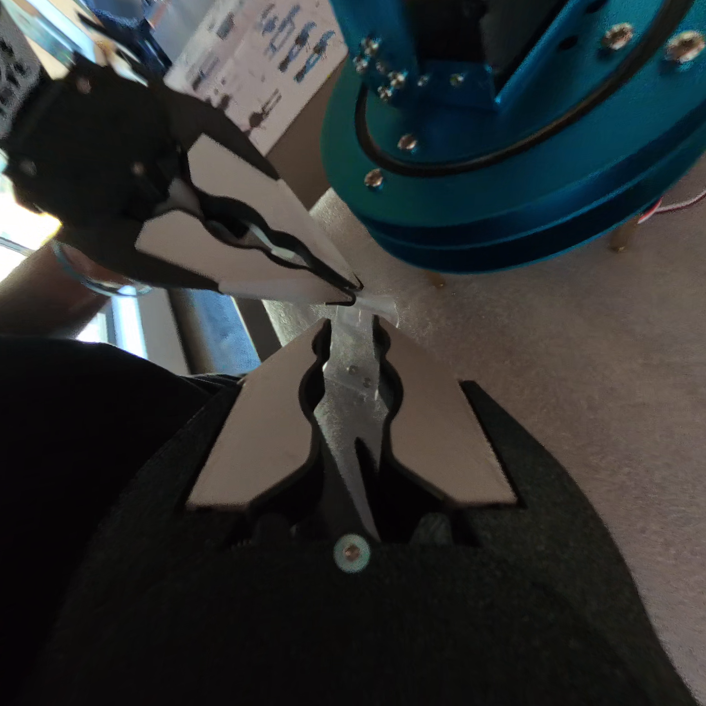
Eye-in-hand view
farther item, the point at x=318, y=18 vs the point at x=578, y=381 = The point at x=318, y=18.
sensor-to-point at x=396, y=311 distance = 16.8 cm.
the point at x=194, y=155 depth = 14.6 cm.
lens-to-point at x=398, y=502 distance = 7.4 cm.
the point at x=594, y=378 depth estimate = 11.6 cm.
distance from camera to the point at x=503, y=401 = 12.9 cm.
